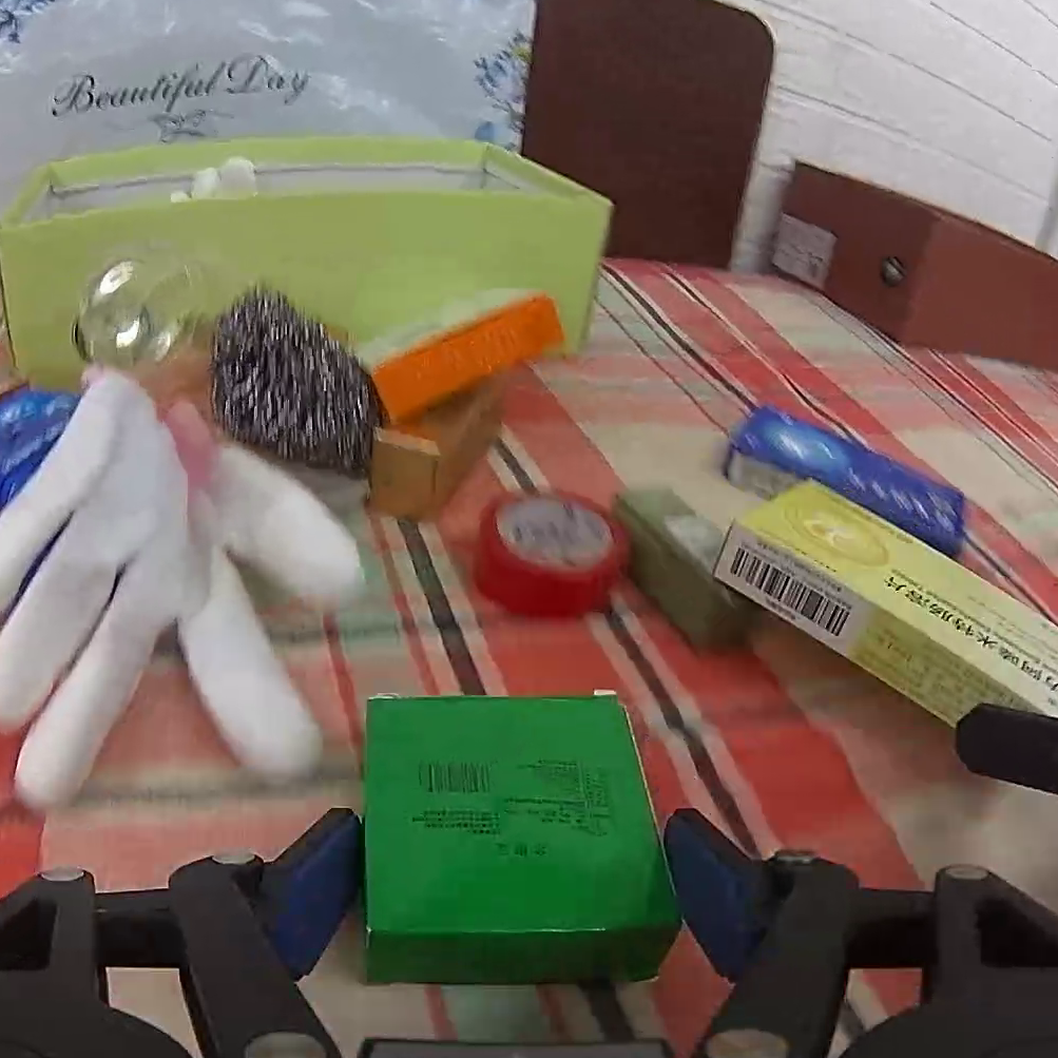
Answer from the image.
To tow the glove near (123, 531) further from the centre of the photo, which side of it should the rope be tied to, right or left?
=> left
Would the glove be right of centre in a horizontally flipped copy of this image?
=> yes
